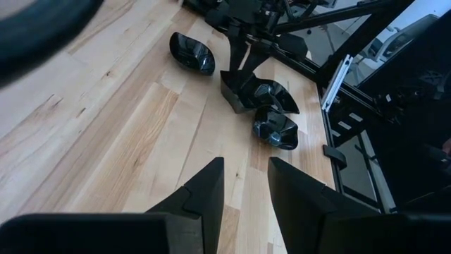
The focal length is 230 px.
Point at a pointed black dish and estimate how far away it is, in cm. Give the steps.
Location: (192, 53)
Edges: (170, 44), (214, 64)
Span in the image = √((214 − 170)² + (64 − 44)²) = 48 px
Physical span ≈ 8.3 cm
Distance from the camera = focal length × physical span ÷ span in the image = 230 × 8.3 ÷ 48 = 39.8 cm
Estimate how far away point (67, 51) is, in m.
0.312
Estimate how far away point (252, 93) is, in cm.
42.8
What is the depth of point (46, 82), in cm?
27.3
